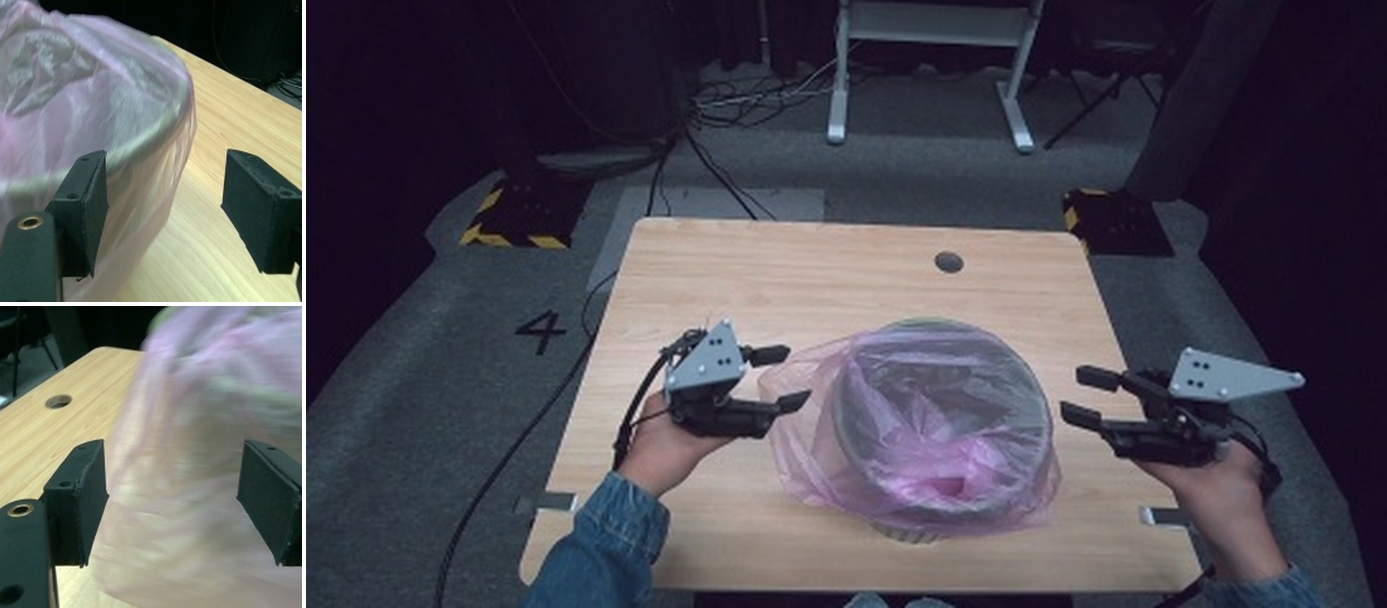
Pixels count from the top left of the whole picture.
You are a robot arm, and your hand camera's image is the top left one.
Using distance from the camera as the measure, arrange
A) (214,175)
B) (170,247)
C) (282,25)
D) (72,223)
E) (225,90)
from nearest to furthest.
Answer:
1. (72,223)
2. (170,247)
3. (214,175)
4. (225,90)
5. (282,25)

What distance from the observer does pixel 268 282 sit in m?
0.28

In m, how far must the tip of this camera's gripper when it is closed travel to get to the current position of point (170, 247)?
0.22

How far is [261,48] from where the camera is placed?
1609 mm

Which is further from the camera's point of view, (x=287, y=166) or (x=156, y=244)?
(x=287, y=166)

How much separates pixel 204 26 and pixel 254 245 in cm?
175.0

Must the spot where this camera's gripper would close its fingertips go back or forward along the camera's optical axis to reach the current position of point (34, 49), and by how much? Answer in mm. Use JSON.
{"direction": "forward", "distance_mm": 131}

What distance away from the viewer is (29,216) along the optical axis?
6.6 cm

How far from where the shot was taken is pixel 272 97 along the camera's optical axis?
55.5 centimetres

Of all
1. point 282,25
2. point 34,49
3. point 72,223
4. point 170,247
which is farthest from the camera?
point 282,25

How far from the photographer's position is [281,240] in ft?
0.24

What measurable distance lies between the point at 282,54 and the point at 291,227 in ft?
6.36

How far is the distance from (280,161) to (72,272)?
15.96 inches

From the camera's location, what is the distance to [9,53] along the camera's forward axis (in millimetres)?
243

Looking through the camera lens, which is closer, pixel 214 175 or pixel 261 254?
pixel 261 254

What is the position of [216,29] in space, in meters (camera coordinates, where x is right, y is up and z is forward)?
(0.388, 0.715, 1.616)

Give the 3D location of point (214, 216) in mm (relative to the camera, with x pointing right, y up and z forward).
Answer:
(77, -81, 335)

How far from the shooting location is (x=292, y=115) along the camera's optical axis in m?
0.51

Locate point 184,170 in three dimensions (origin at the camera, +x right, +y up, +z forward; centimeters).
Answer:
(4.7, -2.8, 39.1)

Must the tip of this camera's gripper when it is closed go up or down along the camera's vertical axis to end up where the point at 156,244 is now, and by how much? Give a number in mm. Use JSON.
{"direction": "down", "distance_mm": 98}

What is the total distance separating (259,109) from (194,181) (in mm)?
236

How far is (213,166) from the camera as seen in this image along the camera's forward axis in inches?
15.80

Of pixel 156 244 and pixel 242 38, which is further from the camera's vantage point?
pixel 242 38

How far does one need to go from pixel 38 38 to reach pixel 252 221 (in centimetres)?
24.4

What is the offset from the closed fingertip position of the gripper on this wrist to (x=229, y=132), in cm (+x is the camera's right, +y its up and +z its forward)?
(12.6, 3.7, 35.0)

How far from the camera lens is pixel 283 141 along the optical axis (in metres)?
0.45

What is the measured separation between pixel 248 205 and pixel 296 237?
17 mm
